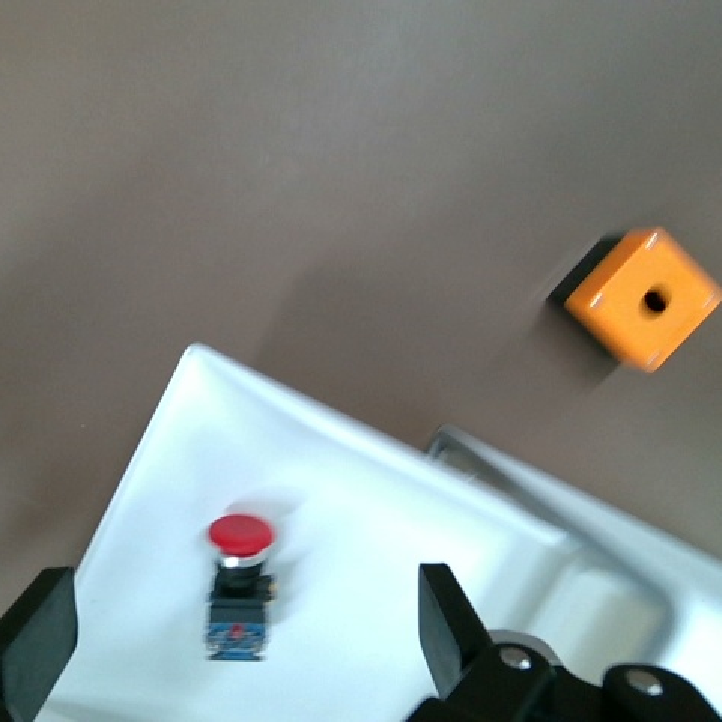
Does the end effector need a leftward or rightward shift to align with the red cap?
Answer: Left.
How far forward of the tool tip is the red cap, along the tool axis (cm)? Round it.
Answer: 17 cm.
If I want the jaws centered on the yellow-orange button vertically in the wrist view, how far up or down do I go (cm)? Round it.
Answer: 8 cm up.
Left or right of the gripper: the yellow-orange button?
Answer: Right.
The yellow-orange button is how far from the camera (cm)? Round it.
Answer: 44 cm.
